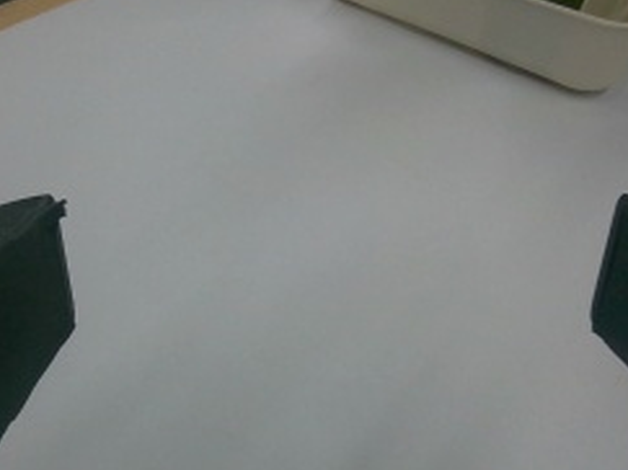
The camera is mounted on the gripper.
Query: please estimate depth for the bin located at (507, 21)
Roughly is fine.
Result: 0.34m, roughly.
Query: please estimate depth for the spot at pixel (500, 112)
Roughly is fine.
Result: 0.34m, roughly.
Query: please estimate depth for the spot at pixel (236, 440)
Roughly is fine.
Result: 0.20m, roughly.
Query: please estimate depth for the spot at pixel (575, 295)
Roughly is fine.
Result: 0.25m, roughly.
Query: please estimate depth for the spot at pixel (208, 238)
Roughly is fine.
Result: 0.26m, roughly.
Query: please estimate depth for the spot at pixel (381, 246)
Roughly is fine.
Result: 0.26m, roughly.
